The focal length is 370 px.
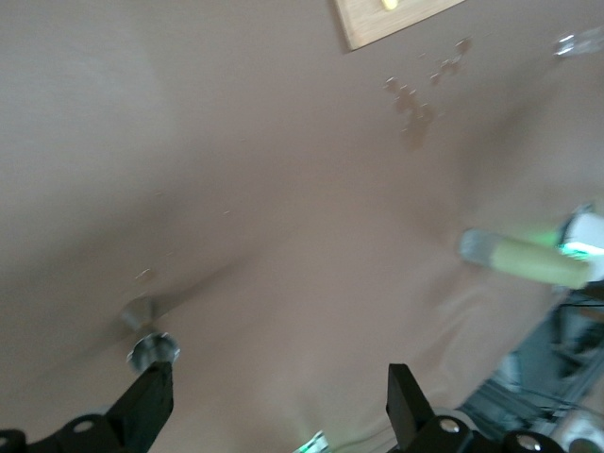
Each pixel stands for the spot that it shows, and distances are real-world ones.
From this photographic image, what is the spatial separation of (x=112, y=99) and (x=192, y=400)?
1.389ft

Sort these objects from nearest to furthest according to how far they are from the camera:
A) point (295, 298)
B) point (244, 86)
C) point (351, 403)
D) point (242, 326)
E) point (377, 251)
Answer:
point (244, 86)
point (242, 326)
point (295, 298)
point (377, 251)
point (351, 403)

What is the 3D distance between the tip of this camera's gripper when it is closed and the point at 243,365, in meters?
0.444

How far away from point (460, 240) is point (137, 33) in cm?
69.5

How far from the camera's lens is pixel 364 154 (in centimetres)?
60.6

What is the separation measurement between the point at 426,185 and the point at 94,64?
560 mm

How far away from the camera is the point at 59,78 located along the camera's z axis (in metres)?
0.376

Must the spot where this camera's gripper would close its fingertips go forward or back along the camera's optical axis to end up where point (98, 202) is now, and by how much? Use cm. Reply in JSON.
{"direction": "forward", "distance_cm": 25.6}

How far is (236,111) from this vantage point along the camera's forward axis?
480 mm

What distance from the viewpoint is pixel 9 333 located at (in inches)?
15.85

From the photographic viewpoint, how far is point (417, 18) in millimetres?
598

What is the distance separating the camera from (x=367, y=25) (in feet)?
1.758

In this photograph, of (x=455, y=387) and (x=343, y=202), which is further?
(x=455, y=387)

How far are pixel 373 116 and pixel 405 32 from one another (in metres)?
0.146

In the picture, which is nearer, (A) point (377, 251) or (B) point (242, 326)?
(B) point (242, 326)

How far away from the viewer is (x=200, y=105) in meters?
0.455

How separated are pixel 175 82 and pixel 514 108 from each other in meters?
0.714

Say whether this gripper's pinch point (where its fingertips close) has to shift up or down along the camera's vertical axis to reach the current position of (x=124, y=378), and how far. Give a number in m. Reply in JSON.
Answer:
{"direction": "down", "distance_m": 0.134}

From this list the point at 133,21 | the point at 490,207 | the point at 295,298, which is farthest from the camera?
the point at 490,207

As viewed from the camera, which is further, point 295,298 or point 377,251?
point 377,251

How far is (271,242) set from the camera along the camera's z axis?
0.551 m

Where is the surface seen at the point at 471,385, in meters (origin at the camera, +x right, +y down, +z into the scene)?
(0.436, 0.407, 0.953)

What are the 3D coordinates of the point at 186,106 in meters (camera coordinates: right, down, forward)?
(-0.146, -0.153, 0.446)

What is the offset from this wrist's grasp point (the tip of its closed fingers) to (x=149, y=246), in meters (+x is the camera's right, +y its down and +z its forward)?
(-0.186, -0.042, 0.296)

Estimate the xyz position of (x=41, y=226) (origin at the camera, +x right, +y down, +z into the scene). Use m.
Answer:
(-0.288, -0.004, 0.396)

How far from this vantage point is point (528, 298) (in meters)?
1.012

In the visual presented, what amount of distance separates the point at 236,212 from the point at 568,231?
992 mm
